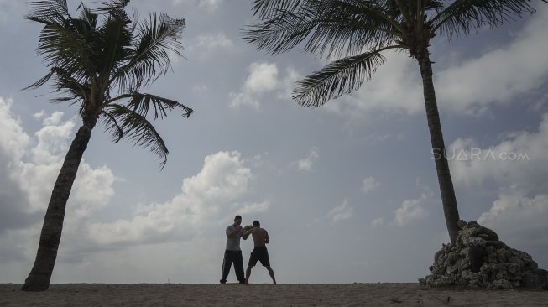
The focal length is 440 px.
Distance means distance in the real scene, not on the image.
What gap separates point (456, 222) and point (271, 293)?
4.09 meters

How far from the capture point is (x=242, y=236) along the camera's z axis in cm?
1092

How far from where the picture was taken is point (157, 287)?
33.0ft

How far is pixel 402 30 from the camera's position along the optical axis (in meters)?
10.0

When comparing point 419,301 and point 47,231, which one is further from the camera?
point 47,231

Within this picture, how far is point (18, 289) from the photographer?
32.3ft

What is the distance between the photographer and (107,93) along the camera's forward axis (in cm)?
1172

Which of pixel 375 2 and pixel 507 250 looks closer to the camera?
pixel 507 250

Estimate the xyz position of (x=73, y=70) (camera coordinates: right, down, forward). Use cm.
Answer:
(-519, -214, 1135)

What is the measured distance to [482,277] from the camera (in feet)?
26.9

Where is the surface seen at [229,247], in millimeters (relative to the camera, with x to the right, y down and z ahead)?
(-1100, 2313, 10836)

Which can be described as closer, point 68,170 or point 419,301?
point 419,301

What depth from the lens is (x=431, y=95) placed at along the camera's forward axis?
950 centimetres

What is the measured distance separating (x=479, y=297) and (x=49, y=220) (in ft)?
28.9

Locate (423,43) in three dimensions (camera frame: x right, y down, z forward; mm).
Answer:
(3379, -2496, 9914)

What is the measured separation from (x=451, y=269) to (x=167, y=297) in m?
5.47

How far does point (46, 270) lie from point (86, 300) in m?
2.25

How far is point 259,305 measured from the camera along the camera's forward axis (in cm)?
682

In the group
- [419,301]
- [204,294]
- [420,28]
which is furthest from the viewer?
[420,28]

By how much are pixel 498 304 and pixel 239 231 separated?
6.09 m

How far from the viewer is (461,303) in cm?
657

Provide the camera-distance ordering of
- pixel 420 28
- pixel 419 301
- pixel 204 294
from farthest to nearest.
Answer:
pixel 420 28
pixel 204 294
pixel 419 301

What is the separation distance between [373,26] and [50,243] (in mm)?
8912
